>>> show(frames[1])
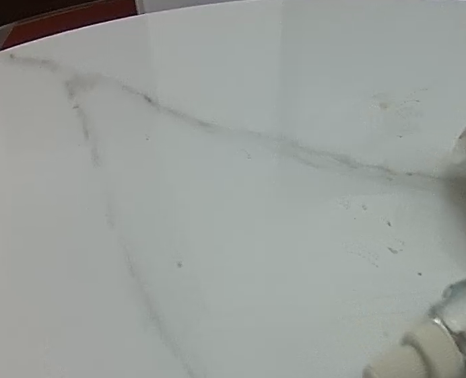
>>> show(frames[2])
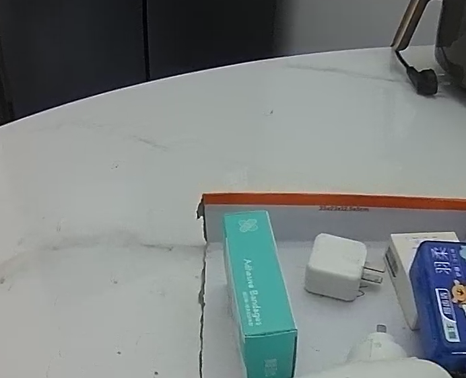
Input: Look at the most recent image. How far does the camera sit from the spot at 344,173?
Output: 48.8 cm
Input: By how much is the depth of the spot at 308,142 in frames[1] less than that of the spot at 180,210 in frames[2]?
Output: 14.9 cm
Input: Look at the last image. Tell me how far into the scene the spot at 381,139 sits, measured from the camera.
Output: 53.8 cm
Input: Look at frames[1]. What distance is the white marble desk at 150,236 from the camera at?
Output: 26.5 cm
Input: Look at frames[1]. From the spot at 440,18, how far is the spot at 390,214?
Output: 23.7 cm
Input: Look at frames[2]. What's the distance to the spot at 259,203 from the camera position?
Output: 38.7 cm
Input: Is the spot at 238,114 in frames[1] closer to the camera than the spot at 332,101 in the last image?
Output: yes
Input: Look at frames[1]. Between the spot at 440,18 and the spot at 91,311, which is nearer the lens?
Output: the spot at 91,311
